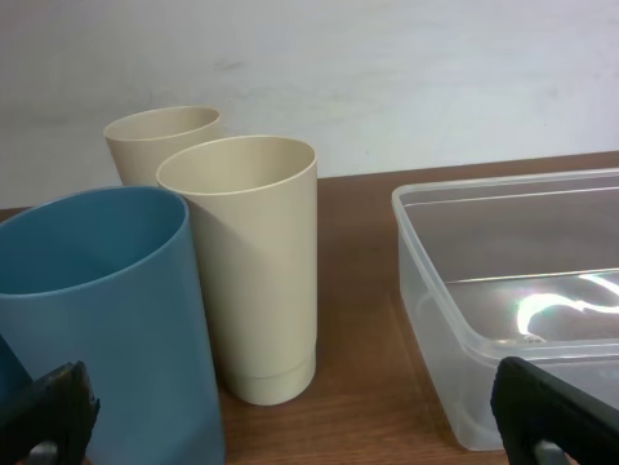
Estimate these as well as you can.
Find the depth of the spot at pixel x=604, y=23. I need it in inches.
about 22.9 inches
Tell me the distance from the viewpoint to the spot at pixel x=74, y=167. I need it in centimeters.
about 60.4 centimeters
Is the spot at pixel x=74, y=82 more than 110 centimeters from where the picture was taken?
no
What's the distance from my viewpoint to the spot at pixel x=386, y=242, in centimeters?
about 46.8 centimeters
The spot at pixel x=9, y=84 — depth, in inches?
about 21.5 inches
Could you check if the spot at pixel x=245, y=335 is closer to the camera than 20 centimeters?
no
